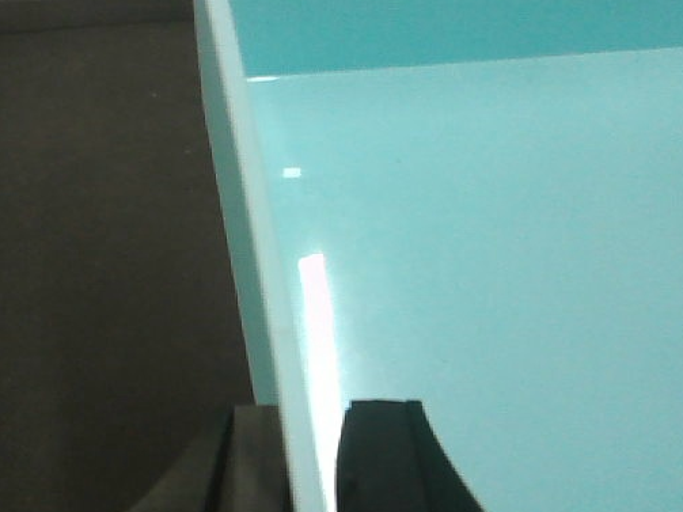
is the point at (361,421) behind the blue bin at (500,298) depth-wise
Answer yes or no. no
